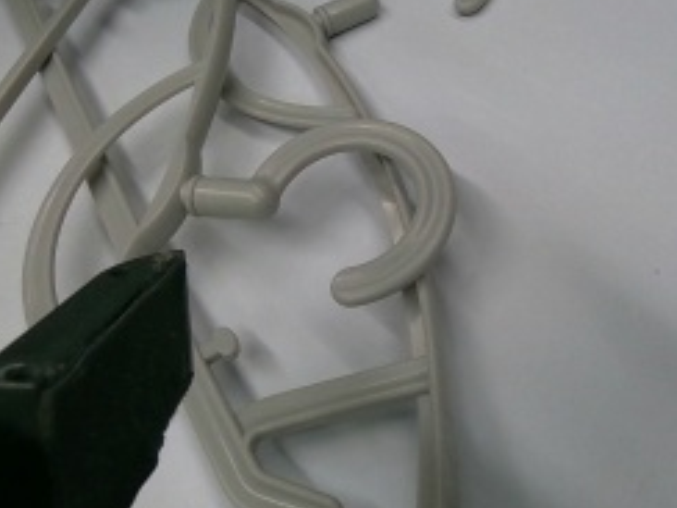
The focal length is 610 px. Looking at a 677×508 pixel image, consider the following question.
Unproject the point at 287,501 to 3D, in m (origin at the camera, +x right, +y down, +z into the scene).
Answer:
(-0.012, 0.057, 0.144)

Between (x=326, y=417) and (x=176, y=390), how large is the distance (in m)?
0.073

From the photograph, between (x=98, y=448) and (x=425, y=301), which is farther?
(x=425, y=301)

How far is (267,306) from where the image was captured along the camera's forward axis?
0.621 feet

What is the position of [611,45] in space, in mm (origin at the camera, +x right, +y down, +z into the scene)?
(106, -81, 223)

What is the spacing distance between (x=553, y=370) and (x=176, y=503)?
4.16 inches

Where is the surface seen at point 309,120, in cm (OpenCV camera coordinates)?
(-1.0, -4.9, 22.3)

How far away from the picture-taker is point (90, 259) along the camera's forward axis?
21.3cm

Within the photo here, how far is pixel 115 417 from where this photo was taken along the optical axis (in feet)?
0.240

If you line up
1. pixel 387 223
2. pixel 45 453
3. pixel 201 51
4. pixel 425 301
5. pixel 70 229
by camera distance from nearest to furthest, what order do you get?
pixel 45 453 → pixel 425 301 → pixel 387 223 → pixel 70 229 → pixel 201 51

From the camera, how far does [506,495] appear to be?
0.482 feet

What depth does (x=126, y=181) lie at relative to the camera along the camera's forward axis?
231 mm

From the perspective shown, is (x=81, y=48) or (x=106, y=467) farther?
(x=81, y=48)

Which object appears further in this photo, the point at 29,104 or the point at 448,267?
the point at 29,104

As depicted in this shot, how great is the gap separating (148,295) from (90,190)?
15.8cm

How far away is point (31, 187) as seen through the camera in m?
0.238

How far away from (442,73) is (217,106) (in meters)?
0.090

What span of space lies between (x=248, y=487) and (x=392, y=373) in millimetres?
44

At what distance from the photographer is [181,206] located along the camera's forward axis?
0.644 ft

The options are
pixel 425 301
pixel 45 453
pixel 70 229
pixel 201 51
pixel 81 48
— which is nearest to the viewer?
pixel 45 453

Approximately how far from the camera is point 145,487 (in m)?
0.166

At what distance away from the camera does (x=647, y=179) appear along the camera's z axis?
188 mm

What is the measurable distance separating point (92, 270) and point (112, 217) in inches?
0.76
